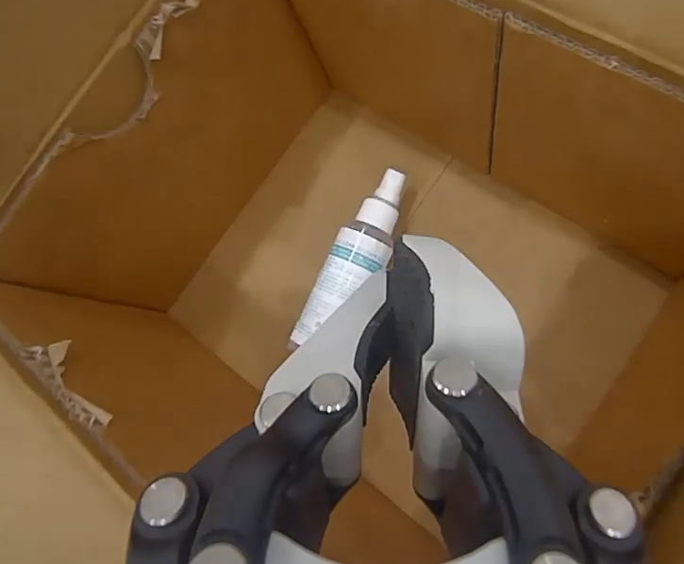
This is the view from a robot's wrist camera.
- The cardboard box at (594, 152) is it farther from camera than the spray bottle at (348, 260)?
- Nope.
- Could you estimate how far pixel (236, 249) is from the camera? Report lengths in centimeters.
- Roughly 35.9 centimeters.
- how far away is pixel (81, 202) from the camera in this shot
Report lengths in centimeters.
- It's 25.2 centimeters away.
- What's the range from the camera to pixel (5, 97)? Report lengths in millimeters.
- About 202 millimeters.
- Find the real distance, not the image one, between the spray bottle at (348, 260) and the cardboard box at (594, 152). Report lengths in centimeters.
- Best guess: 15.4 centimeters.
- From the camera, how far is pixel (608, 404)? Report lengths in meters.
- 0.251 meters.
